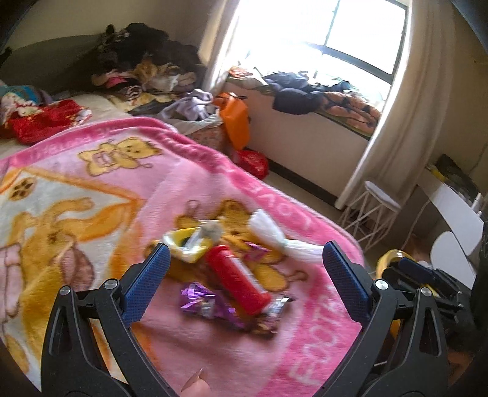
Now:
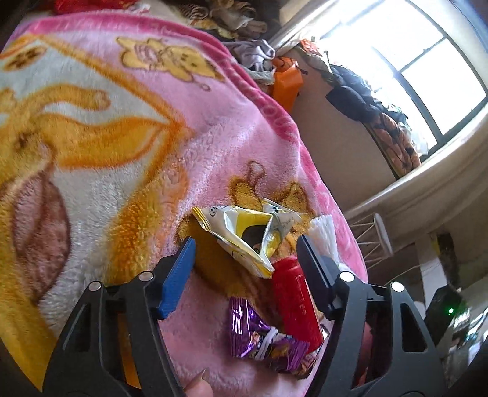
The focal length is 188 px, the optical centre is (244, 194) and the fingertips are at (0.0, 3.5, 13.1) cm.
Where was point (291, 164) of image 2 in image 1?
[220, 189]
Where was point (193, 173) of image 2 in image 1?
[144, 222]
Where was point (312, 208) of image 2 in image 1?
[251, 211]
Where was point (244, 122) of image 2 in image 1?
[175, 179]
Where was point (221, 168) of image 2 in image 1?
[166, 214]
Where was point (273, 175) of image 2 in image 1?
[207, 203]
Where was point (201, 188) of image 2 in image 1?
[154, 229]
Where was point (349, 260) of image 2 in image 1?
[313, 235]
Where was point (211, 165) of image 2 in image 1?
[156, 215]
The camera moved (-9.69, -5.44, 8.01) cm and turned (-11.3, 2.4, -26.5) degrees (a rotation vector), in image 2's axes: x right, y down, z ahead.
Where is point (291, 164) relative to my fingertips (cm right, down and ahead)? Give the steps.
Same point in image 1: (220, 189)
Lens distortion: small
Without the rotation = (220, 189) rotated by (11.3, -2.4, 26.5) degrees = (225, 140)
Shift in x = 225 - 291 = -66 px
Pixels from centre = 225 - 244 = -19 px
Depth = (focal length * move right - pixels from centre * move ahead) / shift = (188 * (-9.69) - (-19) * 8.01) / (-66) = (-1821.72 - (-152.19)) / (-66) = -1669.53 / (-66) = 25.3 cm
Right of the camera ~ 6.5 cm
Down from the camera ~ -4.2 cm
From the fingertips = (right, down, depth) - fingertips = (6.5, -4.2, 25.3) - (0.0, 3.5, 13.1) = (6.5, -7.7, 12.2) cm
Between the fingers? no
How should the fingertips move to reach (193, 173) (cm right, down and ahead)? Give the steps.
Same point in image 1: (144, 222)
Lens distortion: too large to triangulate
Depth ~ 13.6 cm
Right of the camera = (x - centre x) * depth / focal length = (193 - 244) * 13.6 / 188 = -3.7 cm
Down from the camera = (y - centre y) * depth / focal length = (173 - 194) * 13.6 / 188 = -1.5 cm
From the fingertips = (right, down, depth) - fingertips = (-3.7, -1.5, 13.6) - (0.0, 3.5, 13.1) = (-3.7, -5.0, 0.5) cm
Between the fingers? no
